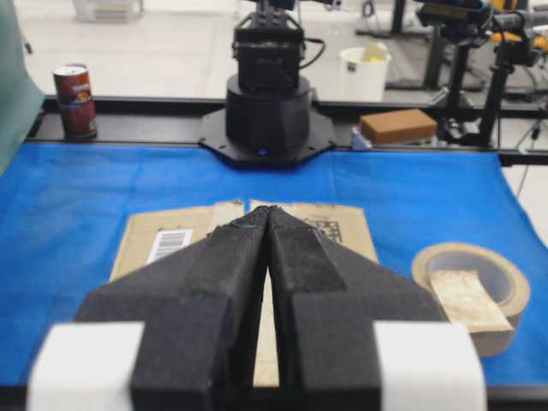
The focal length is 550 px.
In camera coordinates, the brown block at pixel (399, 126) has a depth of 80 centimeters.
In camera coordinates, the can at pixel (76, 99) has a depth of 82 centimeters.
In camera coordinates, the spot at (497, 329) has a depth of 44 centimeters.
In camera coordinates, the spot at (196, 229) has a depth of 45 centimeters.
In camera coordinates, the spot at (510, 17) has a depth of 75 centimeters.
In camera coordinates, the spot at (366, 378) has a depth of 6 centimeters.
